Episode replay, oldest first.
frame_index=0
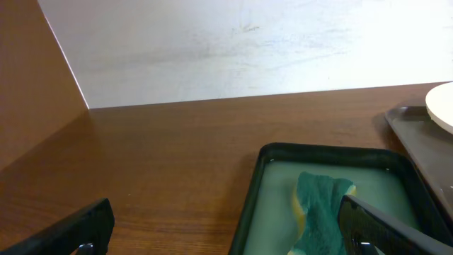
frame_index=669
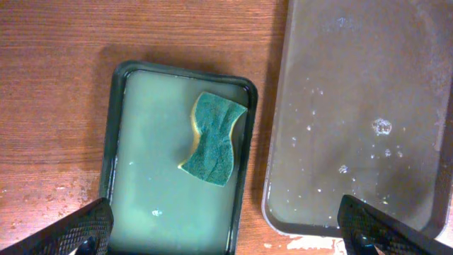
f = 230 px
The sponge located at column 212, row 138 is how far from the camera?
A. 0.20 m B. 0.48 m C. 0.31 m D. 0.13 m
C. 0.31 m
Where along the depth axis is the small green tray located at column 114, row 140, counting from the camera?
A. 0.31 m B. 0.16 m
A. 0.31 m
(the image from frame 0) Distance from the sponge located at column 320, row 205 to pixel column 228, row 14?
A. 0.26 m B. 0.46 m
B. 0.46 m
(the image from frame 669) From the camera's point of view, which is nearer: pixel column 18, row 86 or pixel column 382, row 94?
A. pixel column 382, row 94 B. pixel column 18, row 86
B. pixel column 18, row 86
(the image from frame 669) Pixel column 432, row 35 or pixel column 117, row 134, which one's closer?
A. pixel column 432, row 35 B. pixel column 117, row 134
B. pixel column 117, row 134
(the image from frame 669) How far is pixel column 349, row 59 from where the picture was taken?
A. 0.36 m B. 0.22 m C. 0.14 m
A. 0.36 m
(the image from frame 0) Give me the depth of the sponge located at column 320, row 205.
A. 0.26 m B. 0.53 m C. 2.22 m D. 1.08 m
A. 0.26 m
